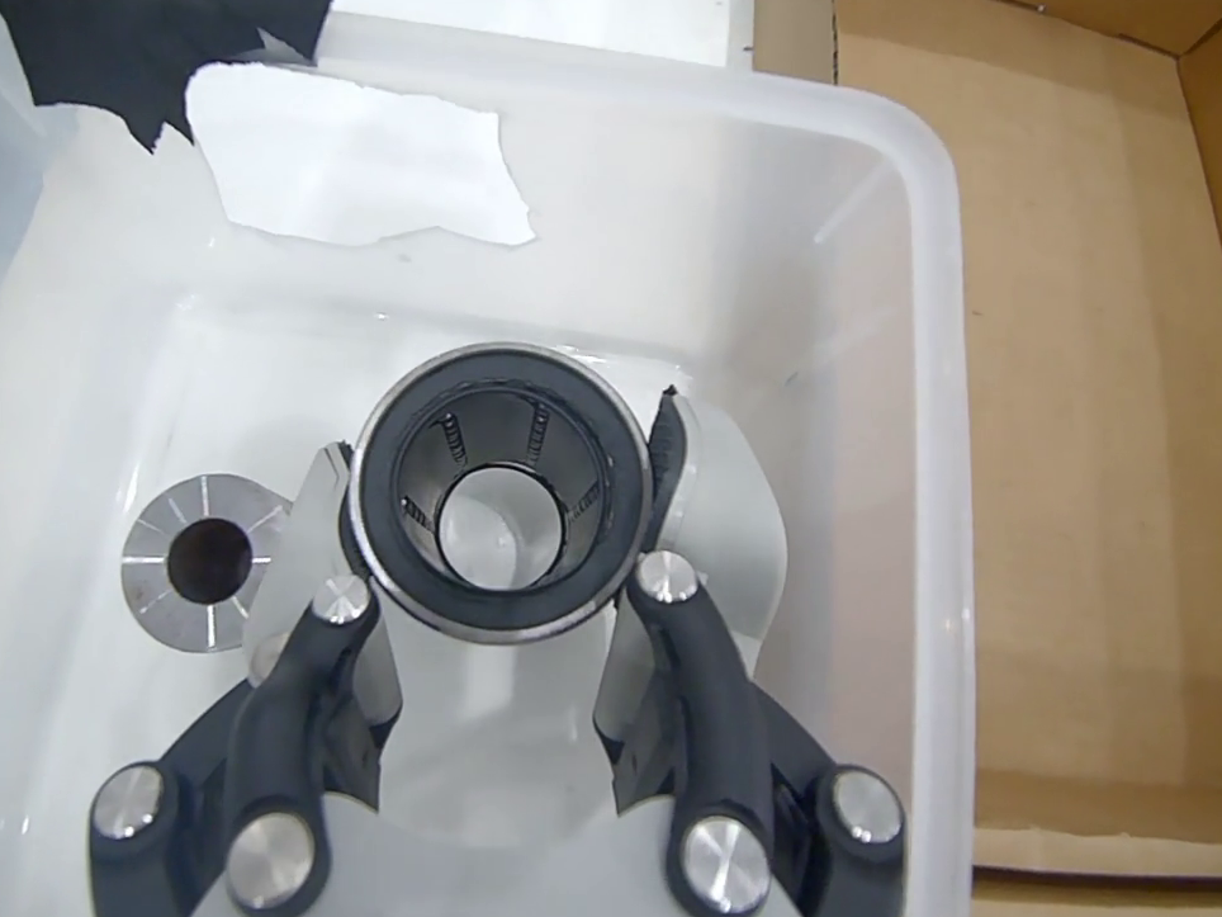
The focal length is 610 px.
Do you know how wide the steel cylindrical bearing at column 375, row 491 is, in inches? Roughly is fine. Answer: About 2 in across.
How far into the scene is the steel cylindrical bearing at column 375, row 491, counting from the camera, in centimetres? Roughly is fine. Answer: Maybe 10 cm.
